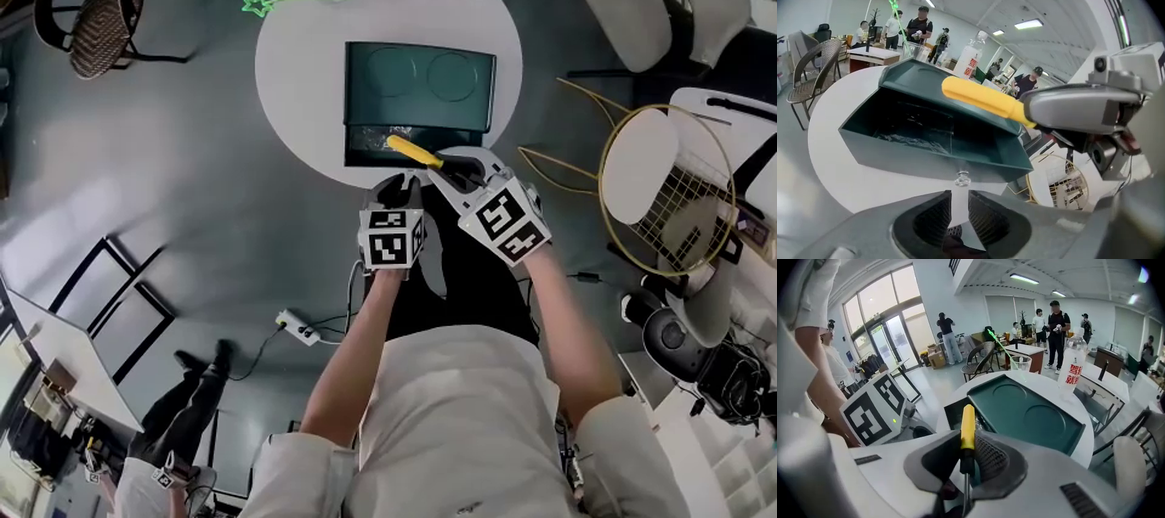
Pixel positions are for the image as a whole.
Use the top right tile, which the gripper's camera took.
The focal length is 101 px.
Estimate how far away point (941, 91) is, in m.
0.144
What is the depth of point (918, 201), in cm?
7.3
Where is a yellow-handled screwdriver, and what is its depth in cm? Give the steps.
Position in the image: (982, 99)
Edges: (986, 110), (994, 89)
Size in pixels = √((994 - 986)² + (110 - 89)²) = 22 px
Physical size ≈ 1.9 cm
Depth = focal length × physical size / size in pixels = 101 × 1.9 / 22 = 8.7 cm
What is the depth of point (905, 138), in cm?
14.2
